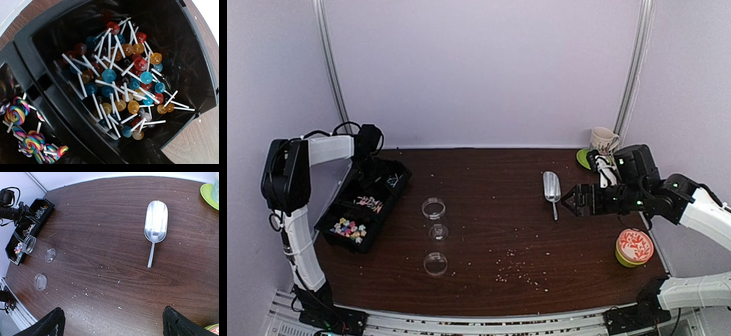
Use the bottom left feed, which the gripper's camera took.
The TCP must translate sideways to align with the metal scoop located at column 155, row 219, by 4 in right.
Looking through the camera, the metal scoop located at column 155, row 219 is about 11 in away.
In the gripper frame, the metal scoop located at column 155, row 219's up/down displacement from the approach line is 2 in up.
